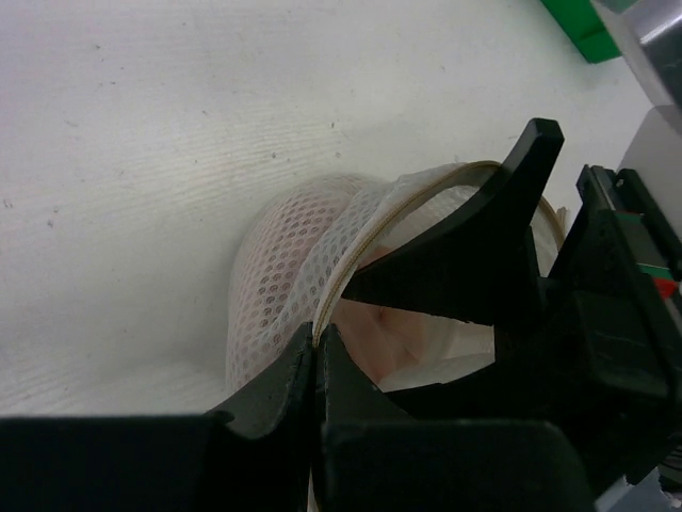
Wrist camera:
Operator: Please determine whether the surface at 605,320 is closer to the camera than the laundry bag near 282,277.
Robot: yes
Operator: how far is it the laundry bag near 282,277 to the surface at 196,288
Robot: I'd say 7.4 centimetres.
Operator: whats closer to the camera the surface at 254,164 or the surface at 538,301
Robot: the surface at 538,301
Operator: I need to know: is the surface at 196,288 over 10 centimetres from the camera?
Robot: yes
